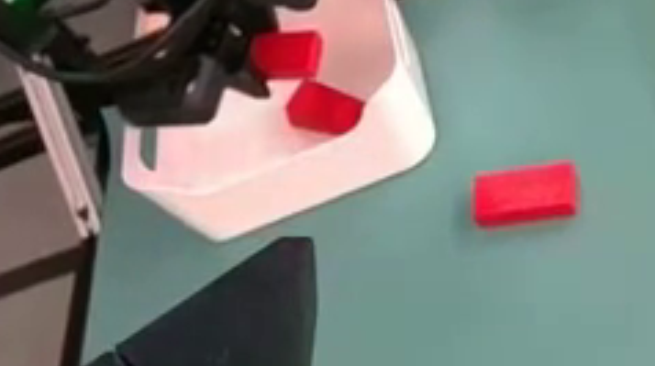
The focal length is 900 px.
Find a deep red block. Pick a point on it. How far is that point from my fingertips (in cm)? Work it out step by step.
Where the fingertips would meet: pixel (530, 283), depth: about 10.9 cm
Deep red block: pixel (524, 194), depth: about 53.1 cm
Forward = object depth - fingertip depth = 53.1 - 10.9 = 42.2 cm
Right of the fingertips: about 3.7 cm
Down from the fingertips: about 1.9 cm
Distance = sqrt(forward^2 + right^2 + down^2) = sqrt(42.2^2 + 3.7^2 + 1.9^2) = 42.4 cm
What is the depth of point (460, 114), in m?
0.609
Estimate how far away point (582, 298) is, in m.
0.492
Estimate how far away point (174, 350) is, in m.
0.074
